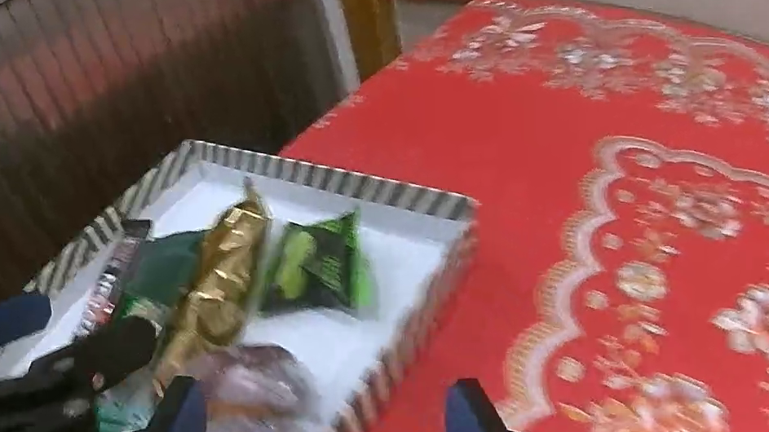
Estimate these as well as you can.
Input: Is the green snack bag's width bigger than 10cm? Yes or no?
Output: no
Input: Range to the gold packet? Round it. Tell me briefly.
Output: Somewhere near 26cm.
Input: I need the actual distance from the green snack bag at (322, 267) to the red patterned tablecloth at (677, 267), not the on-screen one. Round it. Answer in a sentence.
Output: It comes to 20cm.
